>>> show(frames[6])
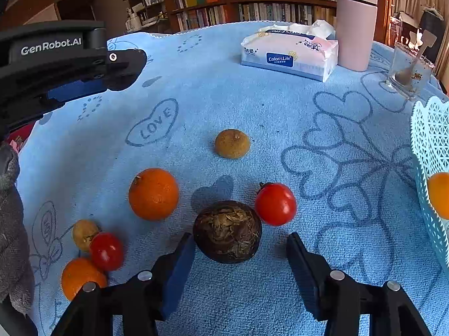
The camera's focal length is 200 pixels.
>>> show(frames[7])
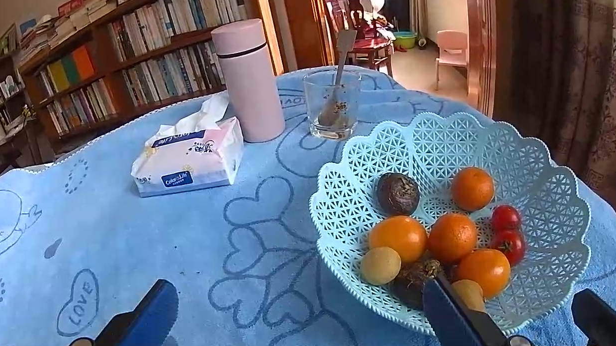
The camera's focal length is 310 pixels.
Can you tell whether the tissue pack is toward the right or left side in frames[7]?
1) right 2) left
2) left
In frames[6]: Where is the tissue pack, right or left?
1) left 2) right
2) right
